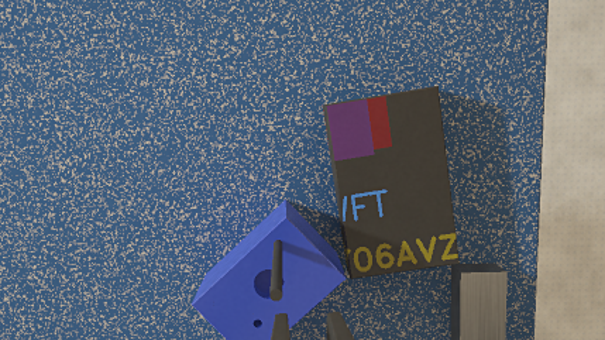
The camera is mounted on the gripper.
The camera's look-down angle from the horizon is 83°.
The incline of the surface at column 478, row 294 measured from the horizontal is 0°.
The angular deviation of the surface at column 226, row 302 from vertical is 90°.
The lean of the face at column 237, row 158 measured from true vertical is 90°.
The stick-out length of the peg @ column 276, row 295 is 7 cm.
